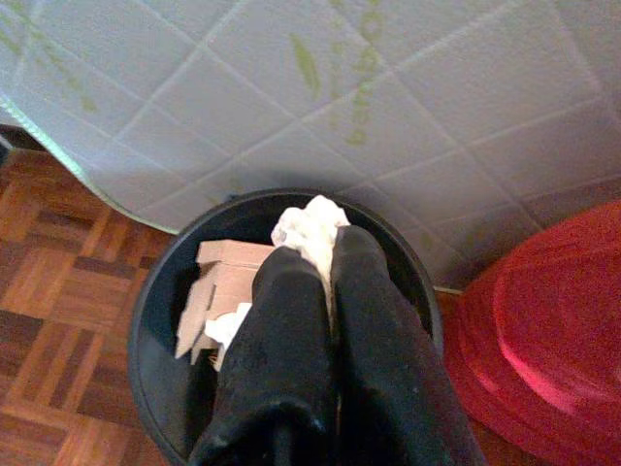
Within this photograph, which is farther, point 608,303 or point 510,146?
point 510,146

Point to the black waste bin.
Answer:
[160,292]

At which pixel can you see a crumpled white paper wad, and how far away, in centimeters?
(309, 226), 9.5 centimeters

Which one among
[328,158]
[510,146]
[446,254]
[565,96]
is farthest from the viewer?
[446,254]

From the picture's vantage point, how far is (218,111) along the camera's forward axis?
0.373 meters

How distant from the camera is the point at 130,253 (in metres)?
0.744

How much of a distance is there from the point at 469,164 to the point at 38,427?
734 millimetres

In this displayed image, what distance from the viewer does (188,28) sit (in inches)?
11.42

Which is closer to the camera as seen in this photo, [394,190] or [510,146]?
[510,146]

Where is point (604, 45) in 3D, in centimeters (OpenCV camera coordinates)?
(17.8, -11.2, 23.4)

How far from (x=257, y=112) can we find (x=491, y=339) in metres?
0.312

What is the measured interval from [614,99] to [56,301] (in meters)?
0.834

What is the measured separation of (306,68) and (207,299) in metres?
0.290

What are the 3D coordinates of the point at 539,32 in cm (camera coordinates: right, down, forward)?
(14.0, -12.1, 23.6)

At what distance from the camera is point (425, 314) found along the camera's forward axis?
1.246 ft

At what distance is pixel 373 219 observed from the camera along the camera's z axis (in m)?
0.404

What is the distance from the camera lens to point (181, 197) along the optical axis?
1.900ft

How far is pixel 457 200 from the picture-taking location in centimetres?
42.5

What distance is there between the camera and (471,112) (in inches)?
12.07
